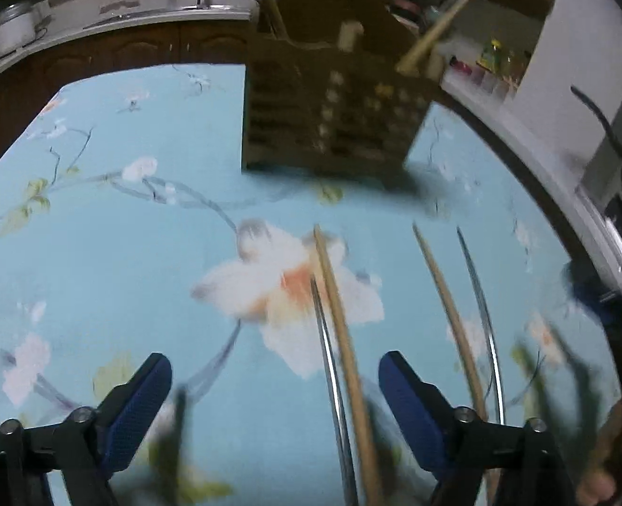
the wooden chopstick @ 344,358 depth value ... 6.1 inches.
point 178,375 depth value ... 4.9 inches.
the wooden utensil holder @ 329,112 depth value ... 8.1 inches.
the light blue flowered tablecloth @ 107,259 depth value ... 6.0 inches.
